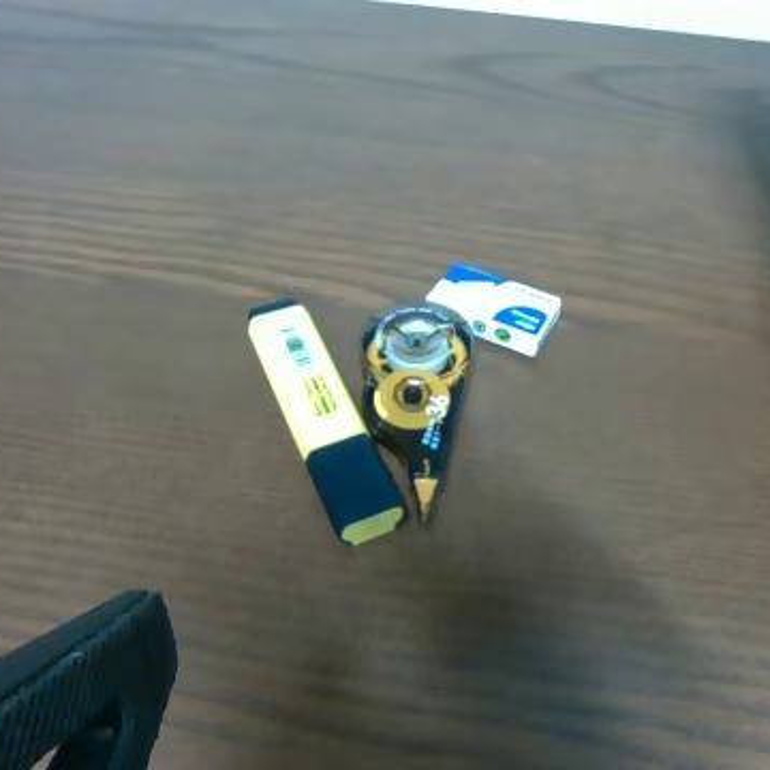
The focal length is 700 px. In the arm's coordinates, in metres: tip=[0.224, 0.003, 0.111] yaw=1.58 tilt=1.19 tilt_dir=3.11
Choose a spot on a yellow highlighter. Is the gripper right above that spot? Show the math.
Yellow highlighter: pixel (321, 420)
Going straight down, the gripper lands: below the picture
Offset right in the picture ≈ -0.050 m
Offset up in the picture ≈ 0.121 m
Picture right, in the arm's axes = (cos(yaw), sin(yaw)) = (cos(1.58), sin(1.58)) = (-0.009, 1.000)
Picture up, in the arm's axes = (-sin(yaw), cos(yaw)) = (-1.000, -0.009)
Move = offset right · picture right + offset up · picture up = -0.050 · (-0.009, 1.000) + 0.121 · (-1.000, -0.009) = (-0.121, -0.051) m
New position = tip + move = (0.224, 0.003) + (-0.121, -0.051) = (0.103, -0.048) m
Length of the move = √((-0.121)² + (-0.051)²) = 0.131 m
Lined up (within 0.02 m)? 0.131 ≥ 0.02, so no
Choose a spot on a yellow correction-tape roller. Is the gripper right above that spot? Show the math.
Yellow correction-tape roller: pixel (418, 386)
Going straight down, the gripper lands: below the picture
Offset right in the picture ≈ -0.017 m
Offset up in the picture ≈ 0.142 m
Picture right, in the arm's axes = (cos(yaw), sin(yaw)) = (cos(1.58), sin(1.58)) = (-0.009, 1.000)
Picture up, in the arm's axes = (-sin(yaw), cos(yaw)) = (-1.000, -0.009)
Move = offset right · picture right + offset up · picture up = -0.017 · (-0.009, 1.000) + 0.142 · (-1.000, -0.009) = (-0.142, -0.018) m
New position = tip + move = (0.224, 0.003) + (-0.142, -0.018) = (0.082, -0.015) m
Length of the move = √((-0.142)² + (-0.018)²) = 0.143 m
Lined up (within 0.02 m)? 0.143 ≥ 0.02, so no
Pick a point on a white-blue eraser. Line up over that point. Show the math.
White-blue eraser: pixel (497, 311)
Going straight down, the gripper lands: below the picture
Offset right in the picture ≈ 0.015 m
Offset up in the picture ≈ 0.187 m
Picture right, in the arm's axes = (cos(yaw), sin(yaw)) = (cos(1.58), sin(1.58)) = (-0.009, 1.000)
Picture up, in the arm's axes = (-sin(yaw), cos(yaw)) = (-1.000, -0.009)
Move = offset right · picture right + offset up · picture up = 0.015 · (-0.009, 1.000) + 0.187 · (-1.000, -0.009) = (-0.187, 0.013) m
New position = tip + move = (0.224, 0.003) + (-0.187, 0.013) = (0.037, 0.016) m
Length of the move = √((-0.187)² + 0.013²) = 0.187 m
Lined up before moving (within 0.02 m)? 0.187 ≥ 0.02, so no
